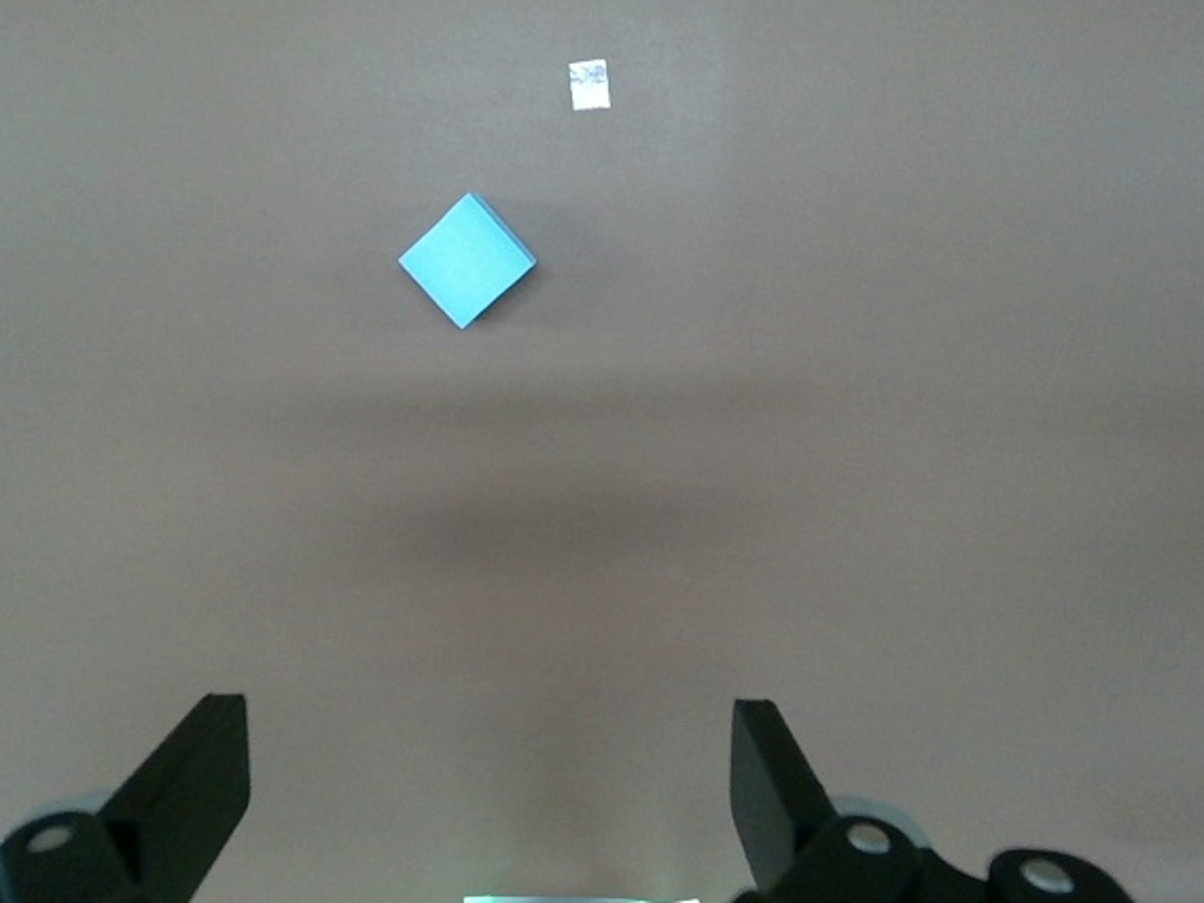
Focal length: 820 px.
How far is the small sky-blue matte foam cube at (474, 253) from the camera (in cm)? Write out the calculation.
True size ≈ 6.5 cm
Opposite edges: (428, 295), (505, 225)
Size in pixels = √((505 - 428)² + (295 - 225)²) = 104 px
Distance = focal length × true size / size in pixels = 820 × 6.5 / 104 = 51.2 cm
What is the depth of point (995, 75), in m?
0.534
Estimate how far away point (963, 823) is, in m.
0.663
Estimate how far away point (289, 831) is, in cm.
67.6
